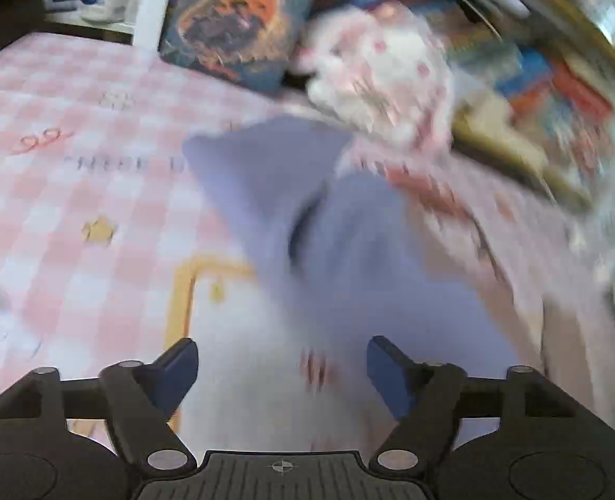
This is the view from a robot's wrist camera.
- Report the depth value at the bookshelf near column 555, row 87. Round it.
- 58 cm.
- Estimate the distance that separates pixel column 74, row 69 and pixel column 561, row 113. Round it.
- 81 cm.
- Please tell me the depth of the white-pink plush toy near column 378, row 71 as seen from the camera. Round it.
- 44 cm.
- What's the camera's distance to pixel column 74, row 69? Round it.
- 37 cm.
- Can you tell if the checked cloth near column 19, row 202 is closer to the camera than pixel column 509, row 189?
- Yes.
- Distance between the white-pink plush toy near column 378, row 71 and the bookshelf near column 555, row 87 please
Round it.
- 41 cm.
